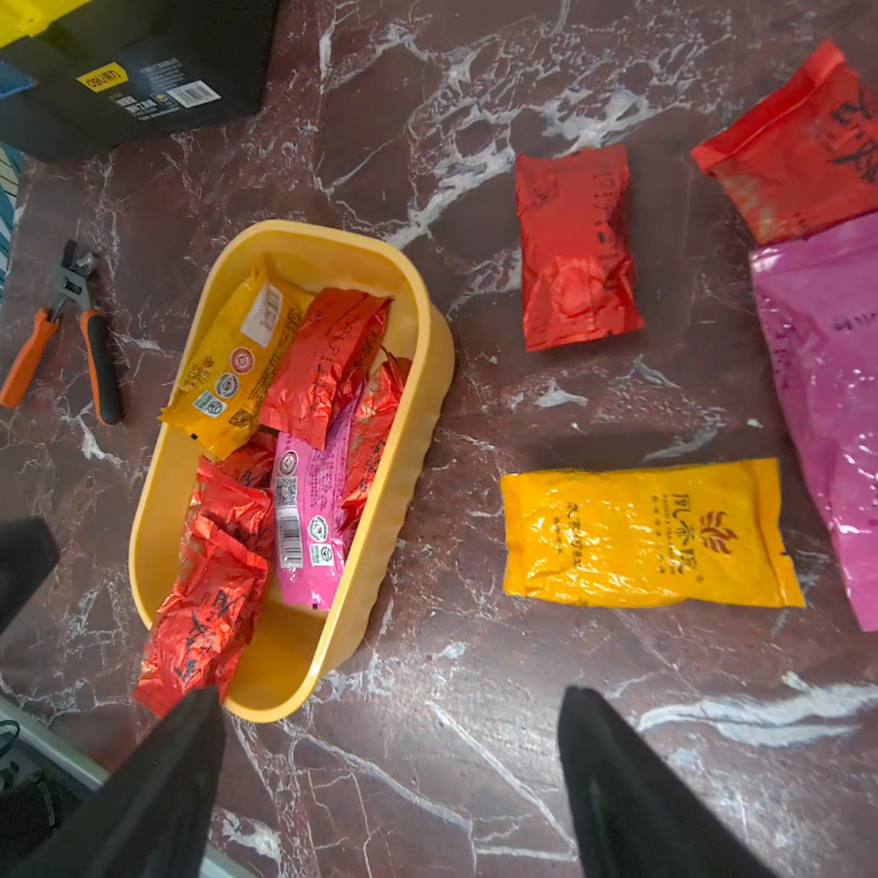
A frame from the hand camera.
The z-distance from the camera to the orange-yellow tea bag at (636, 538) is 20.7 cm.
At full length, the red bag at (578, 263) measures close to 9.2 cm.
In the depth comparison of the red bag at (578, 263) and the pink tea bag at (309, 473), the closer one is the red bag.
